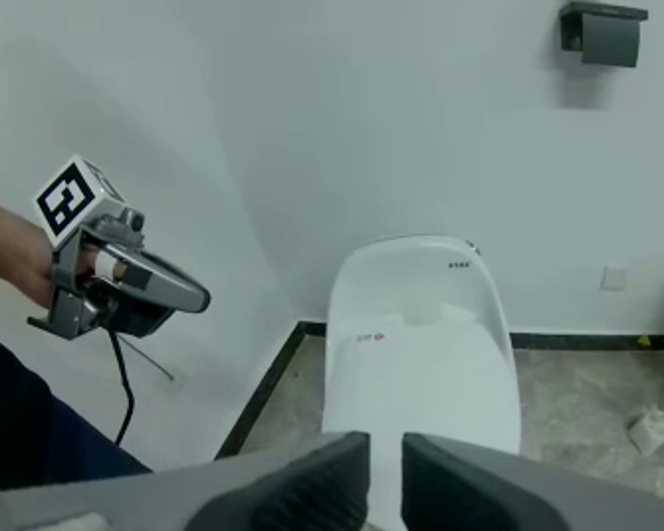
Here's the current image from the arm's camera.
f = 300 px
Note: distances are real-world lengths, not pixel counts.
The distance separating the spot at pixel (621, 300) and the spot at pixel (419, 288) is roughly 778mm.
Seen from the camera, of the spot at pixel (419, 407) and the spot at pixel (530, 454) the further one is the spot at pixel (530, 454).
Relative to the camera, the spot at pixel (389, 308) sits at a depth of 723mm.
Relative to the camera, the spot at pixel (320, 302) sits at a depth of 1291mm.
Of the spot at pixel (456, 327) and the spot at pixel (621, 300), the one in front from the camera's view is the spot at pixel (456, 327).
The image puts the spot at pixel (419, 288) at a depth of 689mm.
The spot at pixel (320, 302) and the spot at pixel (419, 407) sit about 823mm from each other.
